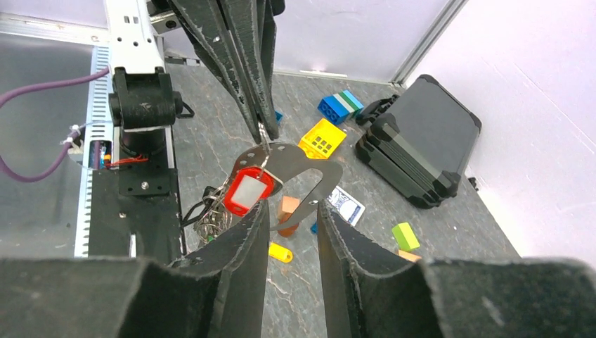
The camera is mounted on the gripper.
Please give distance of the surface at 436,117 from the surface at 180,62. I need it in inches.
Around 23.0 in.

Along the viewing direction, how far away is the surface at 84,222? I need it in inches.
Around 15.8 in.

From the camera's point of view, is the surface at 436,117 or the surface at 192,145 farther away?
The surface at 436,117.

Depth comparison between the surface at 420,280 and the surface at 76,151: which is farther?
The surface at 76,151.

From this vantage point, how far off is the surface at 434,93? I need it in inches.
Around 29.6 in.

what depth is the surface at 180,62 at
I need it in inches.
Around 26.0 in.

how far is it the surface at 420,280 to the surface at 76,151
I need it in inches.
Around 21.5 in.

